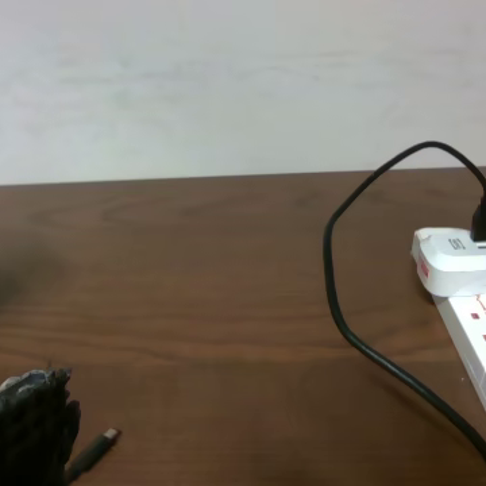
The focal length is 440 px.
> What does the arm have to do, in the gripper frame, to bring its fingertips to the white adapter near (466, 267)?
right: 5.5 in, then down: 3.0 in, then forward: 8.2 in
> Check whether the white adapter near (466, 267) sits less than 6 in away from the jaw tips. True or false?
false
